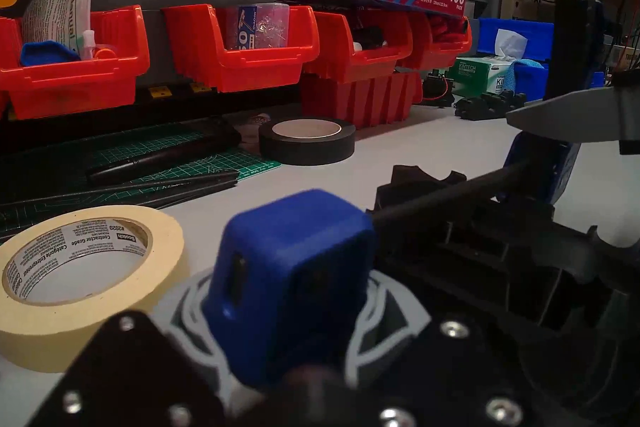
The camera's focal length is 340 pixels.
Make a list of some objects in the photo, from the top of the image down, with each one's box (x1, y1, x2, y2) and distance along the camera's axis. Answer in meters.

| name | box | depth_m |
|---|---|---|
| red plastic bin | [162, 4, 319, 92] | 0.294 |
| red plastic bin | [304, 9, 413, 84] | 0.360 |
| red plastic bin | [397, 12, 472, 70] | 0.417 |
| red plastic bin | [300, 72, 422, 129] | 0.479 |
| black tape roll | [259, 118, 356, 166] | 0.348 |

